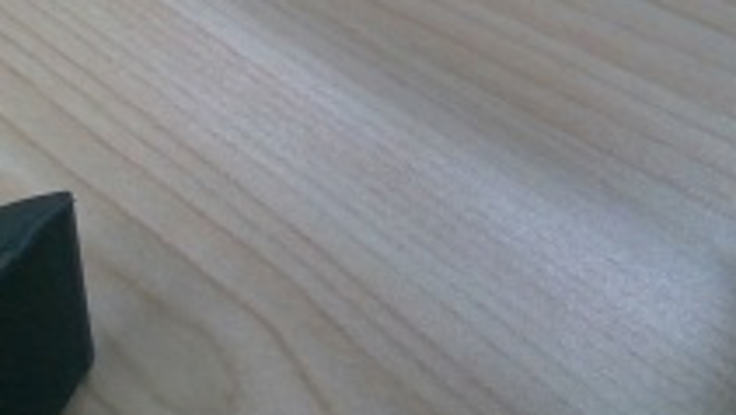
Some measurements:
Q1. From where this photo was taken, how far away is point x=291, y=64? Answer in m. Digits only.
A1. 0.122

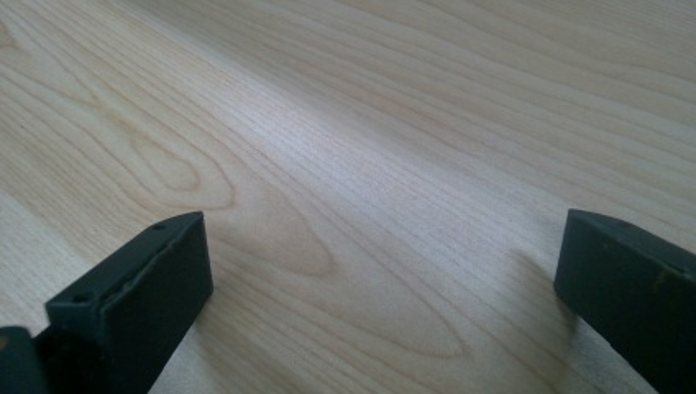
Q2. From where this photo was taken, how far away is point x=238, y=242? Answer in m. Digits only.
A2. 0.108

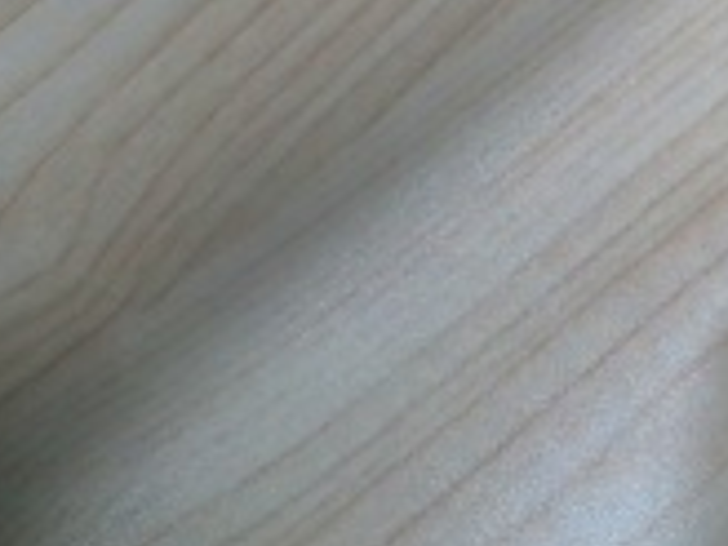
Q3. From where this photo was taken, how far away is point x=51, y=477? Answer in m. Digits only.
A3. 0.122

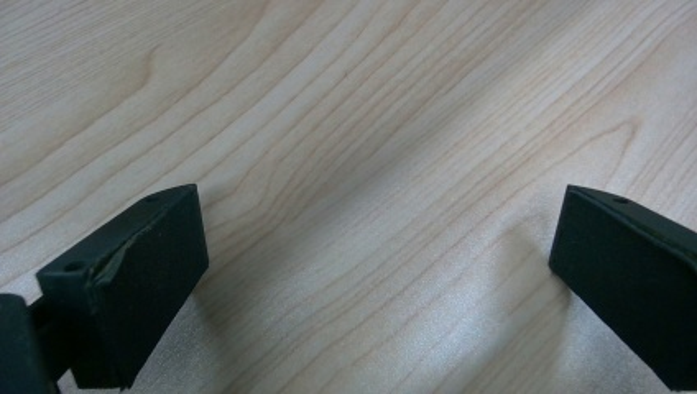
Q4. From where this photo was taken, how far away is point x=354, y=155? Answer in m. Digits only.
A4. 0.142

